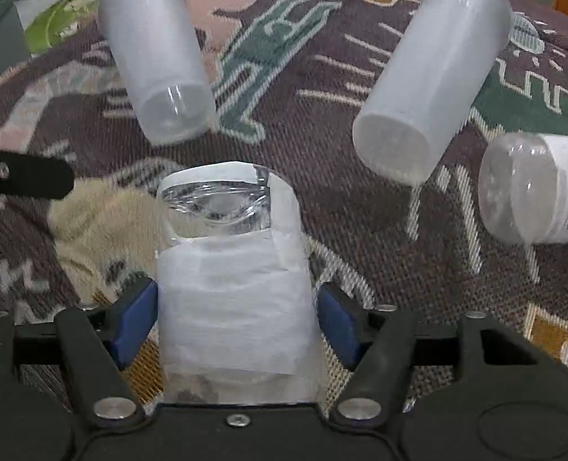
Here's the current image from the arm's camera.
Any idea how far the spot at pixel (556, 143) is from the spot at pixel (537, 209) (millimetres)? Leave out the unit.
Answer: 38
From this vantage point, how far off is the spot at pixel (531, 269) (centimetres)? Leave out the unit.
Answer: 21.3
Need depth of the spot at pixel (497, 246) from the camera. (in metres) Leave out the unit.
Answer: 0.224
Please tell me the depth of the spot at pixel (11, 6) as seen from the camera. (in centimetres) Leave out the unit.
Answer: 115.2
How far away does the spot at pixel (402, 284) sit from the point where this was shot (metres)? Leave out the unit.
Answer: 0.212
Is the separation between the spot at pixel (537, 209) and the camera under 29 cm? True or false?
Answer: True.
